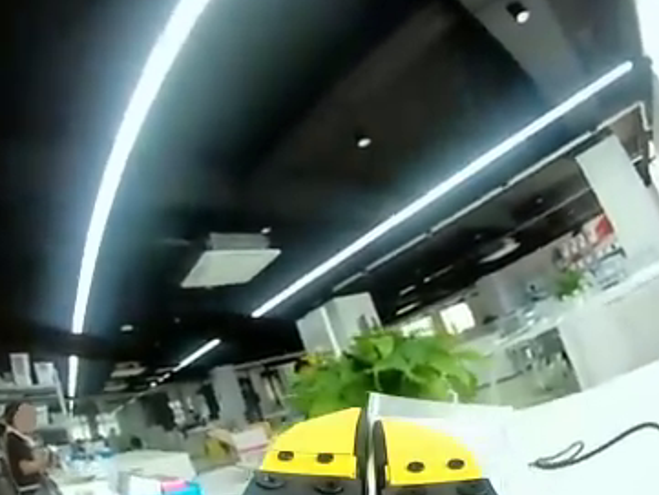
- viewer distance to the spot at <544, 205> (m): 4.83
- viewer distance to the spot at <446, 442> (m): 0.08
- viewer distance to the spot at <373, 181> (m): 3.71
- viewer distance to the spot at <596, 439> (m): 0.43
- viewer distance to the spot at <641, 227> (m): 3.73
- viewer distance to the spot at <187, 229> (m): 3.59
